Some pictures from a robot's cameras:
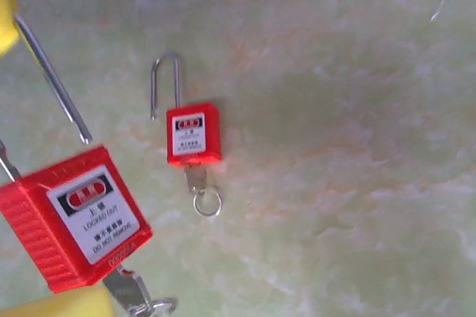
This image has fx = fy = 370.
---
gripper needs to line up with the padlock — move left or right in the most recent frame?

left

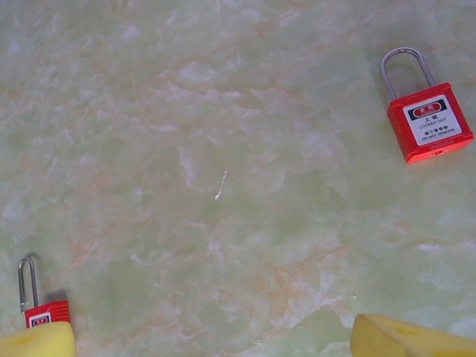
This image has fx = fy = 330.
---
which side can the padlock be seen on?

right

